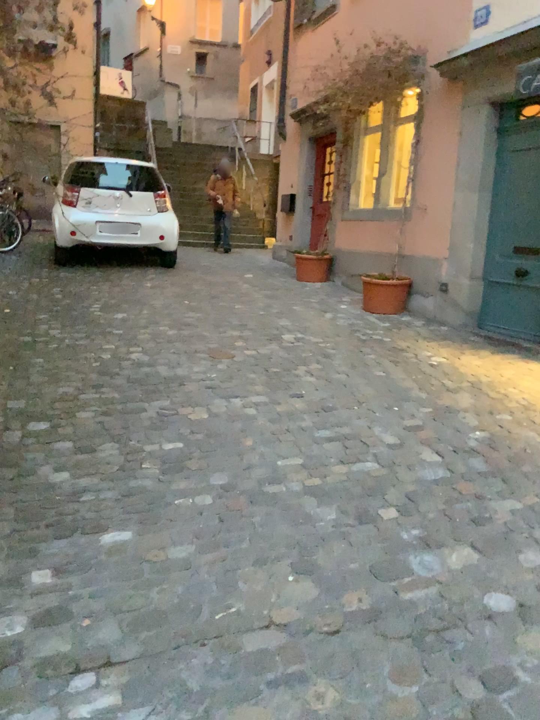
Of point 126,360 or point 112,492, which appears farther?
point 126,360

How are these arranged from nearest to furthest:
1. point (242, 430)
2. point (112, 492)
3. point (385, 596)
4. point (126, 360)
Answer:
point (385, 596) < point (112, 492) < point (242, 430) < point (126, 360)

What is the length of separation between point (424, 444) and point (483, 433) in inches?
15.5

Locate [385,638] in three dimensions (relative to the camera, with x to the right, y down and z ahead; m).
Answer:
(0.34, 0.83, 1.71)

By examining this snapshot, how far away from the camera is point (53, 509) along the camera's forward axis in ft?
7.68

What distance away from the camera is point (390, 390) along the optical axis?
150 inches

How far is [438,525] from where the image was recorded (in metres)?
2.31

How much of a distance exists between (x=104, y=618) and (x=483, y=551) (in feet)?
4.37

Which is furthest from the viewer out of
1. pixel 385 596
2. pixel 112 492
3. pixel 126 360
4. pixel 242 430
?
pixel 126 360

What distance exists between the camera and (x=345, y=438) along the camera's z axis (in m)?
3.08

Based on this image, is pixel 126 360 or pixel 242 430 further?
pixel 126 360

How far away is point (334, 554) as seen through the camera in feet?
6.91

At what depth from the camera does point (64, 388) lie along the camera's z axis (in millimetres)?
3586

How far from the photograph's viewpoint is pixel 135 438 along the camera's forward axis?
2.97 m

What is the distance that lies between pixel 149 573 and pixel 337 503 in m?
0.84

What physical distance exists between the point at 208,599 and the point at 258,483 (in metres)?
0.78

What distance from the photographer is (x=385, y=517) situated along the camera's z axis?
2354mm

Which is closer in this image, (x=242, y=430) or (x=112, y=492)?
(x=112, y=492)

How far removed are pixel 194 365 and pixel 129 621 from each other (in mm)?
2485

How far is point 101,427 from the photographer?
308 cm

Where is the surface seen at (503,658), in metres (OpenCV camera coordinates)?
(0.65, 0.85, 1.66)

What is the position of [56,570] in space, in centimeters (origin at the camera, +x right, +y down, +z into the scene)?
(-70, 72, 197)

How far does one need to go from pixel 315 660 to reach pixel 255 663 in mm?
161
